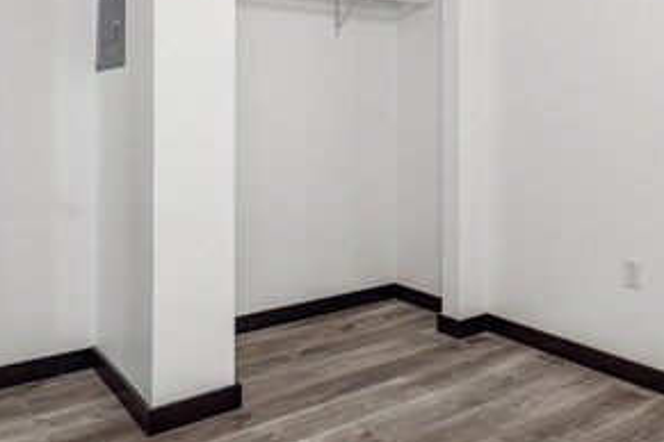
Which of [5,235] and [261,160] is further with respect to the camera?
[261,160]

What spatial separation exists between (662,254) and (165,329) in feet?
6.48

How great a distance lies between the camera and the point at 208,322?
8.68 ft

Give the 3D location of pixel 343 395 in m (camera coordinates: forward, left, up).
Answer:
(2.80, -0.06, -0.69)

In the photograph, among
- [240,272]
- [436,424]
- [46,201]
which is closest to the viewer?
[436,424]

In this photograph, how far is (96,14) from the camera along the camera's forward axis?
9.54ft

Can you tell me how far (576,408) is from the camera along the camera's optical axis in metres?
2.62

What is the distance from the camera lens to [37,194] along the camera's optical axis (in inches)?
116

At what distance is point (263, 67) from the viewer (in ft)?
11.5

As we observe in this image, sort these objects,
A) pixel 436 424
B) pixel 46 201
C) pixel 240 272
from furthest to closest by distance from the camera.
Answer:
1. pixel 240 272
2. pixel 46 201
3. pixel 436 424

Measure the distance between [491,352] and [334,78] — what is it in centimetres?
173

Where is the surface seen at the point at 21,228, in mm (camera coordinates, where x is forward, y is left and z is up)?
(2941, 1317, -12)

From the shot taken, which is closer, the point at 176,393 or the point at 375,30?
the point at 176,393

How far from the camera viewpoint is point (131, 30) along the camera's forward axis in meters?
2.54

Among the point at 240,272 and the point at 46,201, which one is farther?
the point at 240,272

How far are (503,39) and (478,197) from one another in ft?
2.72

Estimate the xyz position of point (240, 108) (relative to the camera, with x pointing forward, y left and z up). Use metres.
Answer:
(3.47, 0.48, 0.61)

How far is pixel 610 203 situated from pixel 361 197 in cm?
157

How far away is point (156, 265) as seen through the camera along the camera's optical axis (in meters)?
2.49

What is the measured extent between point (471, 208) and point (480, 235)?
6.3 inches

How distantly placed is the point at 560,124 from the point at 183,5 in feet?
5.77

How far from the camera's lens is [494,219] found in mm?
3413

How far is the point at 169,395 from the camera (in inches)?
101
